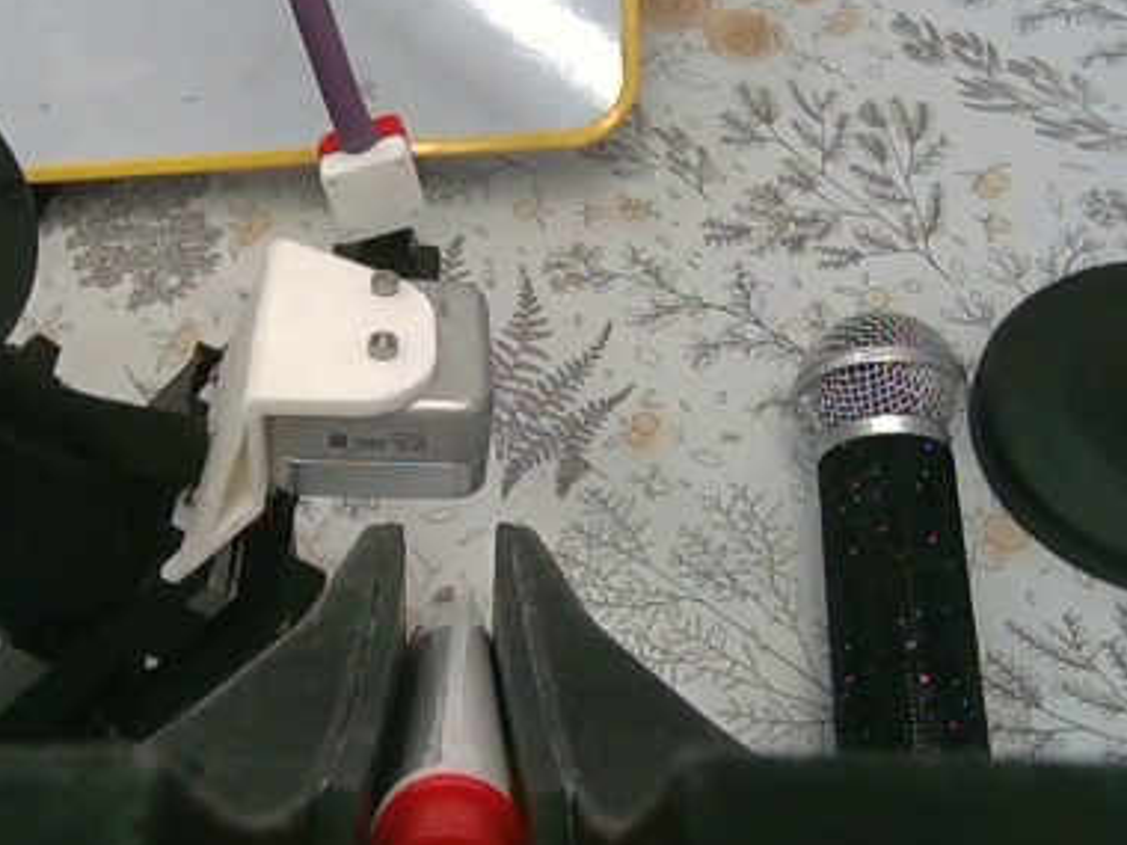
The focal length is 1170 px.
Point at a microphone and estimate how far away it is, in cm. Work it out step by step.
Pixel: (885, 386)
Edge pixels: (823, 539), (959, 530)
Apparent size = √((959 - 823)² + (539 - 530)²) = 136 px
True size ≈ 3.7 cm
Depth = focal length · true size / apparent size = 1170 · 3.7 / 136 = 31.8 cm
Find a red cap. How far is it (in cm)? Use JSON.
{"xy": [449, 834], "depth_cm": 7.3}
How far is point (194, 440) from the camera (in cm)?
25.0
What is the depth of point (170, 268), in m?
0.466
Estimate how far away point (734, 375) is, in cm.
40.0
